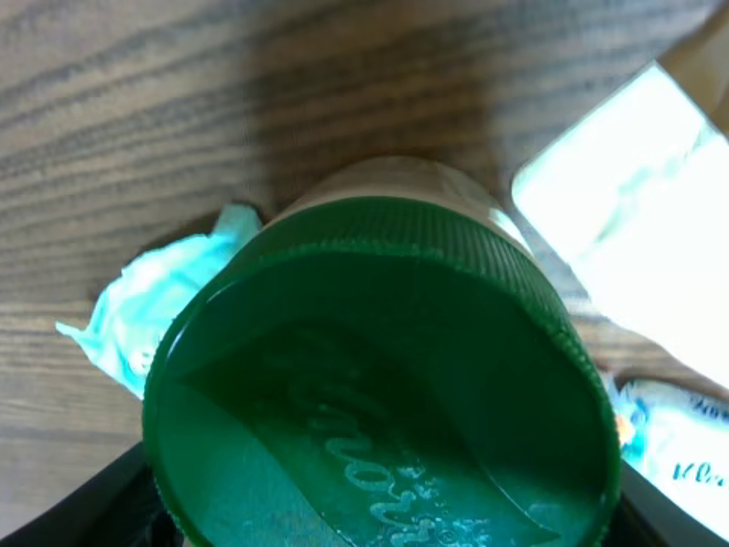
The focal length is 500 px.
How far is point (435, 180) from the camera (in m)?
0.111
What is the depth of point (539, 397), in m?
0.065
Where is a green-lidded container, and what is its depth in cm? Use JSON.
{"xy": [378, 412], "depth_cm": 7.0}
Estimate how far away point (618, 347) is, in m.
0.155
